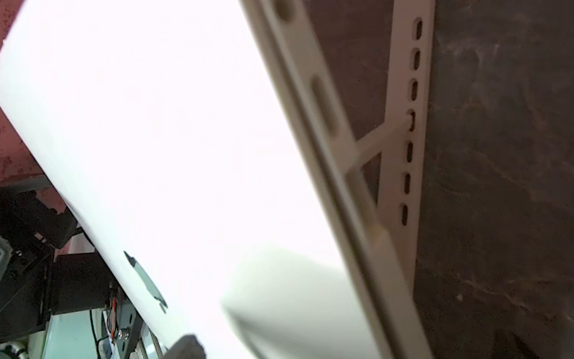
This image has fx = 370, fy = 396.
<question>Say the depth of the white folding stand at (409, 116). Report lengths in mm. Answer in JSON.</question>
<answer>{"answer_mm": 170}</answer>
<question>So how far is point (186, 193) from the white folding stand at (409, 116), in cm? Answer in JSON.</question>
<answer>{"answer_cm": 11.2}</answer>
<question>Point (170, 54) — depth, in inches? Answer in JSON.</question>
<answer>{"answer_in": 2.7}</answer>
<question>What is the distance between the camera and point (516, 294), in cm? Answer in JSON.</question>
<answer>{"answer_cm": 13.3}</answer>
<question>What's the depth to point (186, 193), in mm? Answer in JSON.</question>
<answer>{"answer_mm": 104}</answer>
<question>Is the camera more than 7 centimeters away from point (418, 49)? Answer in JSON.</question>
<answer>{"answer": true}</answer>
